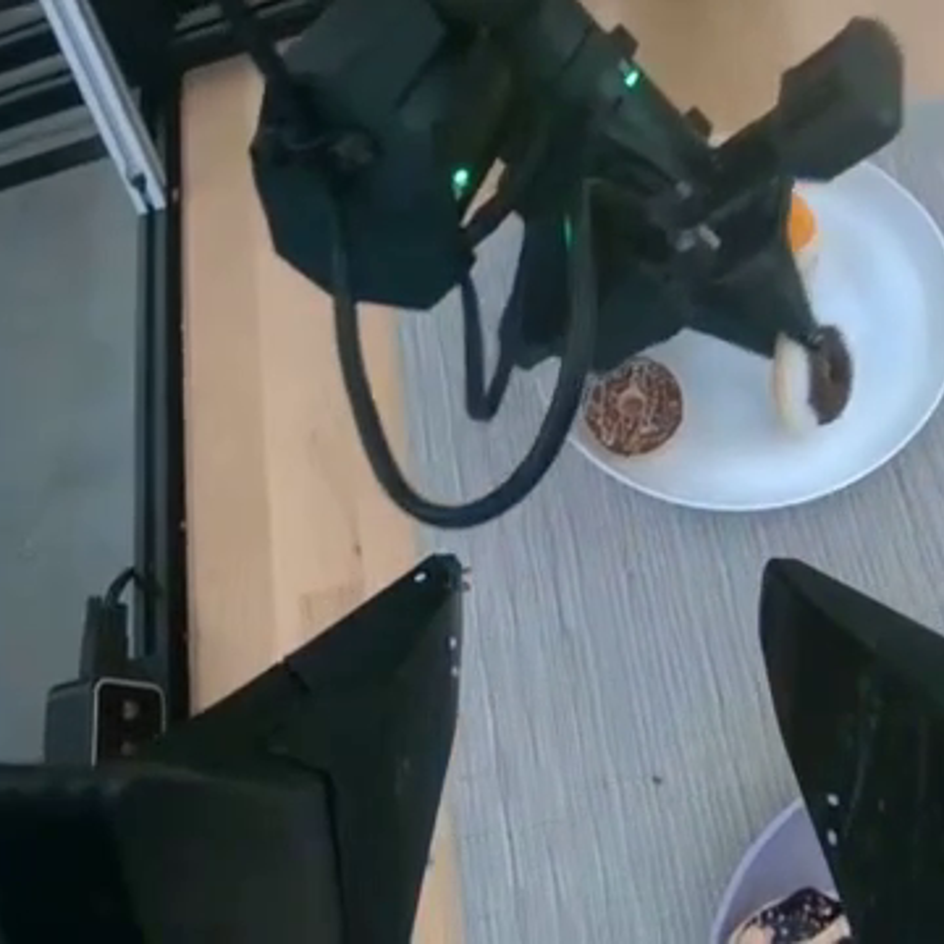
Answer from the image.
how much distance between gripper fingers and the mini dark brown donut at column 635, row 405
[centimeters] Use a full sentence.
The straight-line distance between the gripper tips and the mini dark brown donut at column 635, row 405 is 29.1 cm.
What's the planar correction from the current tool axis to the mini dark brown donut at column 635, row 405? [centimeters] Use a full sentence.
The alignment correction needed for the mini dark brown donut at column 635, row 405 in the end effector's frame is 3.4 cm right and 5.2 cm down.
